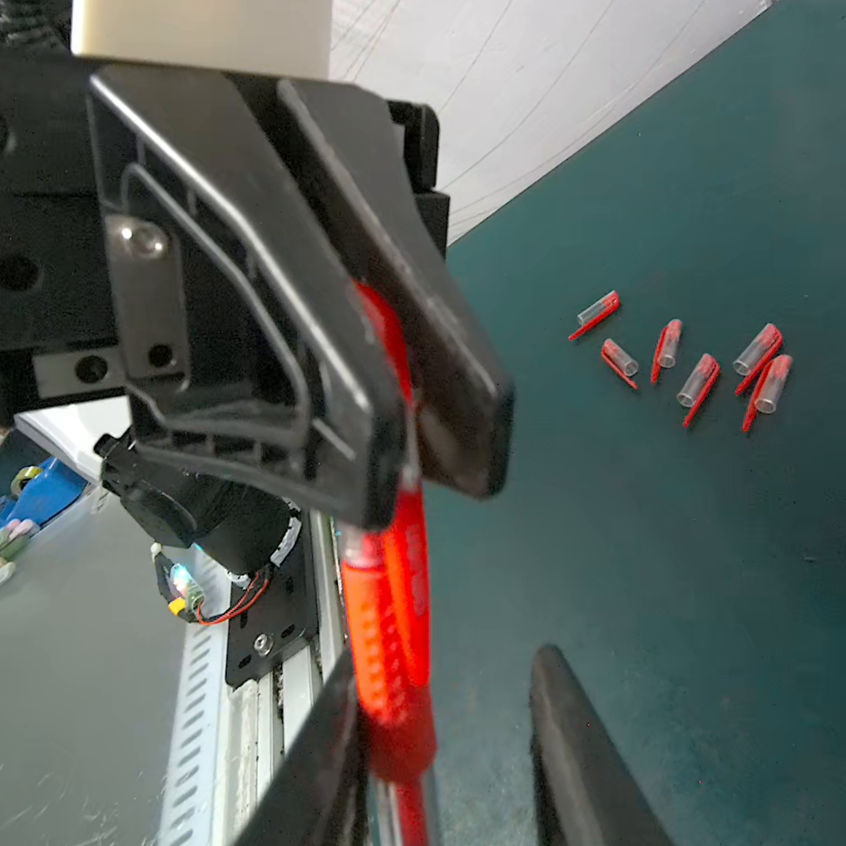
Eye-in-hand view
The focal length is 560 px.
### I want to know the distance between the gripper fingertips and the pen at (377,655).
Around 0.025 metres

